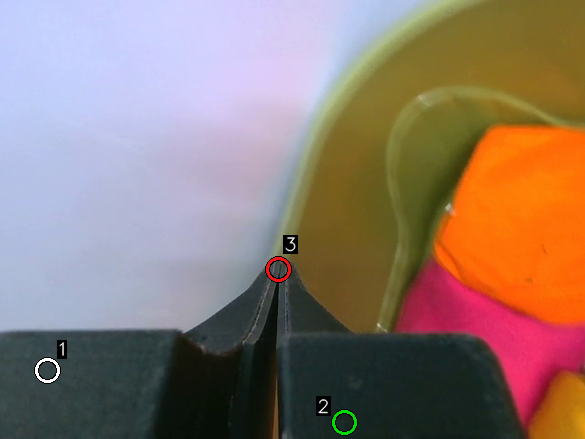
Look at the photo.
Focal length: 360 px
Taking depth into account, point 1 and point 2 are 2.6 centimeters apart.
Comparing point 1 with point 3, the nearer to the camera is point 1.
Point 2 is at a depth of 2.9 centimeters.
